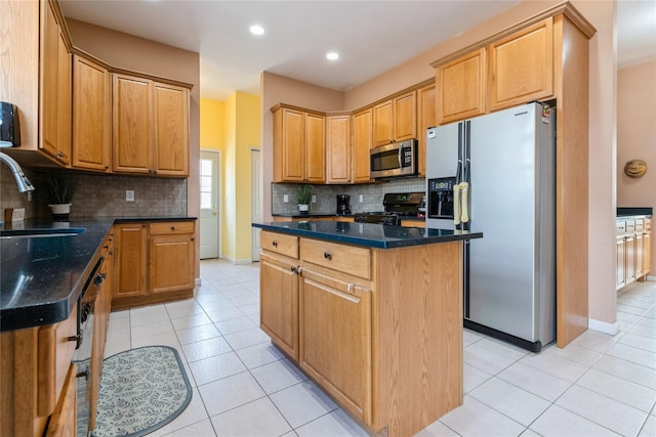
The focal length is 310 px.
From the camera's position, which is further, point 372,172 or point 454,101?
point 372,172

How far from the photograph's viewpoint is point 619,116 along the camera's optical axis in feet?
14.2

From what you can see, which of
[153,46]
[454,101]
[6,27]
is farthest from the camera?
[153,46]

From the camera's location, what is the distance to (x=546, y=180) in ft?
7.38

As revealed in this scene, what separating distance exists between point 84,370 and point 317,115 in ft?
14.1

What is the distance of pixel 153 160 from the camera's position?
11.1 ft

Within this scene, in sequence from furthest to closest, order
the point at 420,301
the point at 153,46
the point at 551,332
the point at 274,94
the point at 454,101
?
1. the point at 274,94
2. the point at 153,46
3. the point at 454,101
4. the point at 551,332
5. the point at 420,301

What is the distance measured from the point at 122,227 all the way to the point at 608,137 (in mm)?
4379

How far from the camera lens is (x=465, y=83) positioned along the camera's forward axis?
274 centimetres

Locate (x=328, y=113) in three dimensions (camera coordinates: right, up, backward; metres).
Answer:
(0.01, 1.62, -4.70)

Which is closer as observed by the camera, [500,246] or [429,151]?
[500,246]

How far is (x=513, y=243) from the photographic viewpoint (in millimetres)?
2266

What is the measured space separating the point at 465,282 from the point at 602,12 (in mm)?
2446

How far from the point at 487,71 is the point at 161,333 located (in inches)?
138

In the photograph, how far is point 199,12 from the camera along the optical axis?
10.1 ft

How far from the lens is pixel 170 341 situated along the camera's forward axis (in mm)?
2383

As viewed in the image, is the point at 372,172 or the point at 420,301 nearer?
the point at 420,301

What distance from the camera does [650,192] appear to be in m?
4.12

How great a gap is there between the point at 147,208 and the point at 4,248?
294 cm

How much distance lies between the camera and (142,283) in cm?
317

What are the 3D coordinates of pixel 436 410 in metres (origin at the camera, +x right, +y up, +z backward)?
(0.52, -0.93, -1.48)

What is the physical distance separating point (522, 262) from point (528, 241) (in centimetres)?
16

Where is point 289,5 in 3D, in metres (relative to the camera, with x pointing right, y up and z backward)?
(-0.37, 2.08, -2.99)
